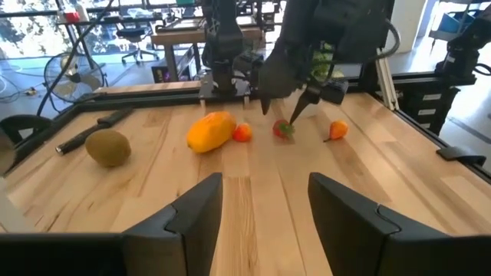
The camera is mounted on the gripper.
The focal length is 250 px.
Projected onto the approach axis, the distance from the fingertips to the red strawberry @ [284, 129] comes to 323 millimeters.
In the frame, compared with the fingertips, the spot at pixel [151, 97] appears higher.
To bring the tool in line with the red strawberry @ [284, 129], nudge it right.
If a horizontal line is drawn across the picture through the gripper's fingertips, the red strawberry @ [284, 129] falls above it.
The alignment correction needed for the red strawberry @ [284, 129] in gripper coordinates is 54 millimeters right and 77 millimeters down.
